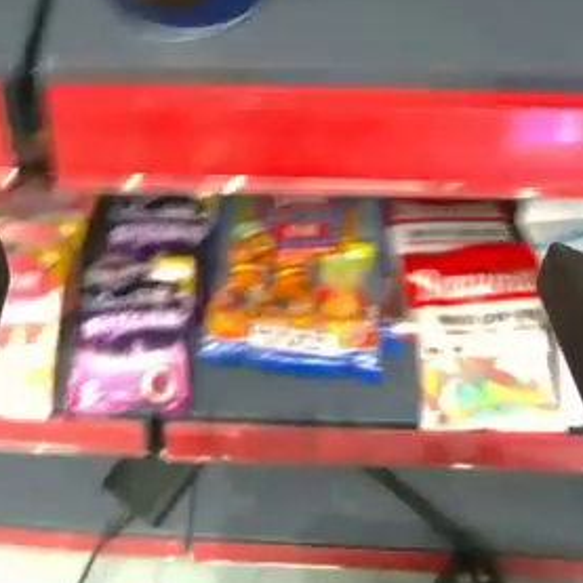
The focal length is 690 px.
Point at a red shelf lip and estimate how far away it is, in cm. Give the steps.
Pixel: (150, 135)
Endpoints: (472, 195), (474, 94)
Size in pixels = sqrt((474 - 472)^2 + (195 - 94)^2) = 101 px
Physical size ≈ 3.7 cm
Distance from the camera = focal length * physical size / size in pixels = 690 * 3.7 / 101 = 25.3 cm
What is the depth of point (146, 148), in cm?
25.9
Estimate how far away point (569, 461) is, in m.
0.613
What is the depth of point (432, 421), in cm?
59.8
